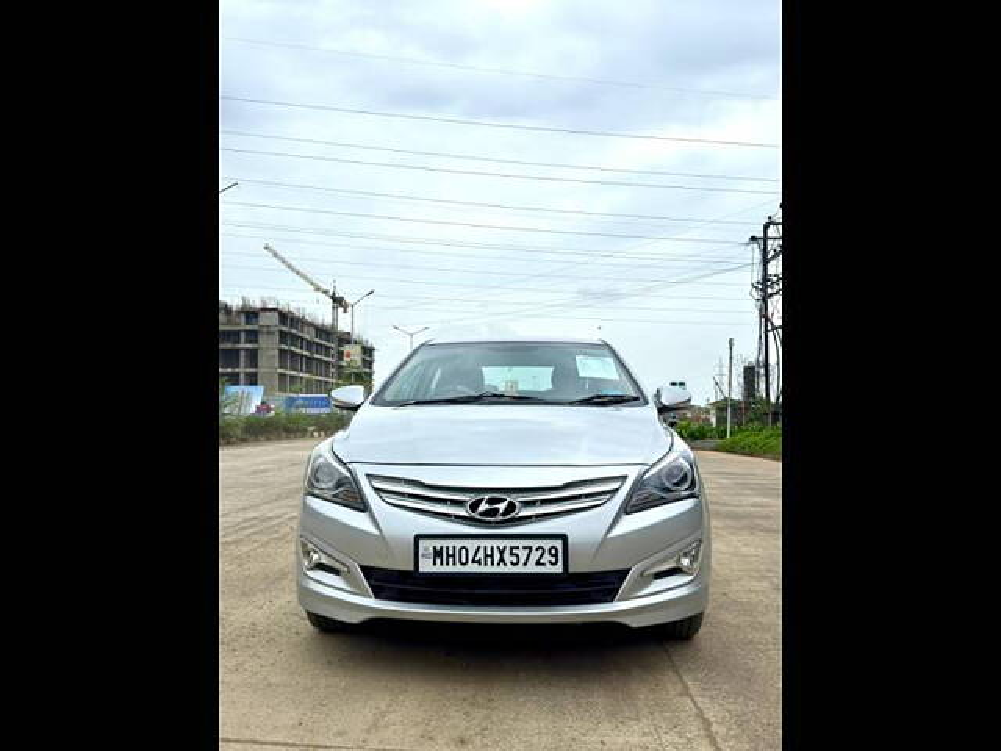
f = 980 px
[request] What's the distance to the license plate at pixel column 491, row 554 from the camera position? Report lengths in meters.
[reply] 3.575 m
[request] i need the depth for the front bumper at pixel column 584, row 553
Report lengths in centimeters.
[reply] 358.5 cm
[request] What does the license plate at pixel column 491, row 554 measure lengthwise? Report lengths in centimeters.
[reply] 54.5 cm
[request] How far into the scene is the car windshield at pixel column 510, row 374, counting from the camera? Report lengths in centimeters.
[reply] 496.1 cm
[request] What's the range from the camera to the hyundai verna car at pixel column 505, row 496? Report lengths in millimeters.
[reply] 3639 mm
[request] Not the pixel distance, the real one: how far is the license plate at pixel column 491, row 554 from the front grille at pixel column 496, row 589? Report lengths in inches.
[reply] 5.0 in
